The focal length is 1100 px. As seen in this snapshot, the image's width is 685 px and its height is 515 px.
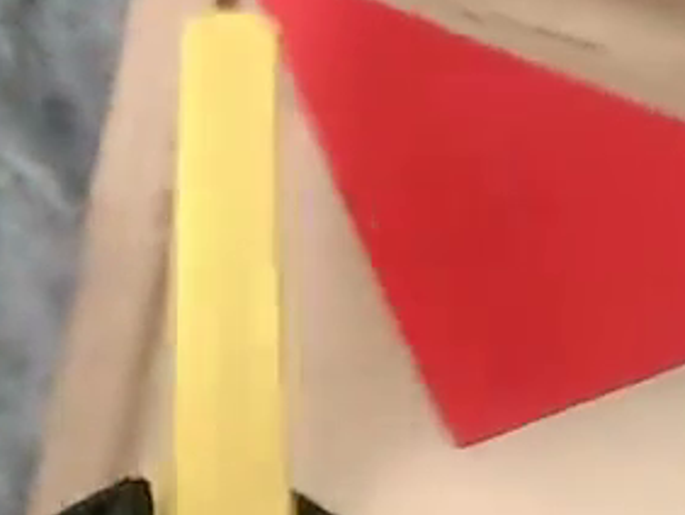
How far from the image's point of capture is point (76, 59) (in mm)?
154

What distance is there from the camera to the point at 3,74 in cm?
15.5

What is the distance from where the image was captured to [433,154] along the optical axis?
149 millimetres

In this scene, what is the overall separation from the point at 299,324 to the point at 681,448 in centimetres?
5.5

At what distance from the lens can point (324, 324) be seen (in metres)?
0.160

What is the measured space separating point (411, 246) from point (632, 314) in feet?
0.097

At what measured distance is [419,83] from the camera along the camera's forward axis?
0.485ft

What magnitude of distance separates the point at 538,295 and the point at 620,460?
0.094 ft

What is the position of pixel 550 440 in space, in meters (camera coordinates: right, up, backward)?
(0.029, -0.026, -0.160)

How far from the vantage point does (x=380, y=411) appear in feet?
0.529

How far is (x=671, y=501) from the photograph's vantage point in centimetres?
16.1

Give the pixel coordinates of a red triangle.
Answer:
(557, 227)

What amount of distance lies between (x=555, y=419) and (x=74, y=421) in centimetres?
7.0

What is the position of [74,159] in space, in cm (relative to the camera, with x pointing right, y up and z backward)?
(-3.9, 1.4, -15.7)

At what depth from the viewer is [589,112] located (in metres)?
0.148
